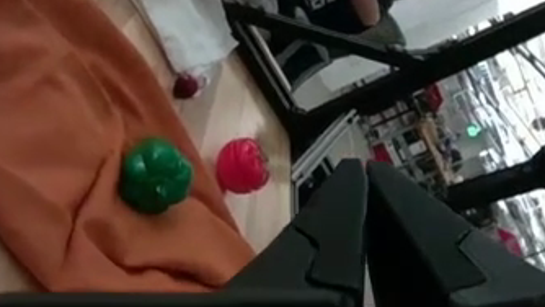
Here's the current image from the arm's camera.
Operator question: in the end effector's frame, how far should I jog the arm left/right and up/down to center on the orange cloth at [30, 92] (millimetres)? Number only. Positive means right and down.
(-182, 47)

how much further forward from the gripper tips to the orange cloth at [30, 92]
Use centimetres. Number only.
19.0

